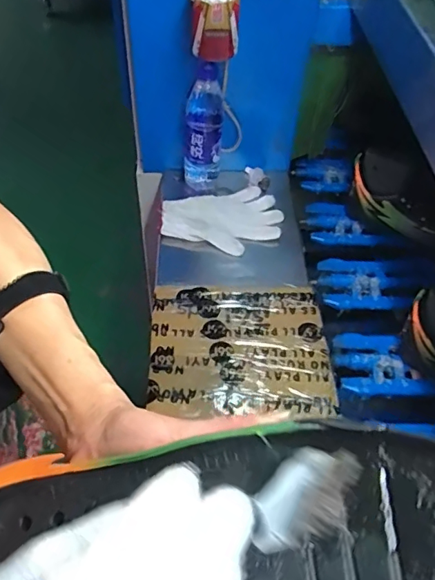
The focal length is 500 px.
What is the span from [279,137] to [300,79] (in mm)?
114

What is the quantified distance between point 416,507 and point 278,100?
0.786m

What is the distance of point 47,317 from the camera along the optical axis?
1.138 feet

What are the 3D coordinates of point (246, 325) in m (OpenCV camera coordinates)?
(0.040, 0.049, 0.728)

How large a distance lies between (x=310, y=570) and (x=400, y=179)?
2.286 ft

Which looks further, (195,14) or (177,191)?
(177,191)

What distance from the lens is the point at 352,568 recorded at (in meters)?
0.233

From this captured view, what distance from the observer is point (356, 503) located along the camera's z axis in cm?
24.6

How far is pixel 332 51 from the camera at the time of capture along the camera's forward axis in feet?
2.546

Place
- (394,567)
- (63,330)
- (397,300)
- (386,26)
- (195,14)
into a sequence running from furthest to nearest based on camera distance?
(397,300), (195,14), (386,26), (63,330), (394,567)

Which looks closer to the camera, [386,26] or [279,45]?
[386,26]

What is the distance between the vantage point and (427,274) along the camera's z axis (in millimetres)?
805

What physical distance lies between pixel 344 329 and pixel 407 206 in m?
0.230

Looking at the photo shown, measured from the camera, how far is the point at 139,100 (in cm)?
85.5

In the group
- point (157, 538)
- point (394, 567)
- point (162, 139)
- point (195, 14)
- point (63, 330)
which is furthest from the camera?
point (162, 139)

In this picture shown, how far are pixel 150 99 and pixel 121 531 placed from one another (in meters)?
0.773

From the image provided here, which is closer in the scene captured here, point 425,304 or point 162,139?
point 425,304

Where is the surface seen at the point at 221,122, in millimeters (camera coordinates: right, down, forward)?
(7, -286, 842)

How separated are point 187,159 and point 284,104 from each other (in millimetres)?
202

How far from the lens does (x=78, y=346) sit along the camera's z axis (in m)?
0.342

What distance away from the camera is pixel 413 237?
84.5cm

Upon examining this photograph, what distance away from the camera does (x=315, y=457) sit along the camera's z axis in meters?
0.246

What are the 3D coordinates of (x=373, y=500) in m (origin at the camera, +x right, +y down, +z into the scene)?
(0.071, 0.096, 0.245)
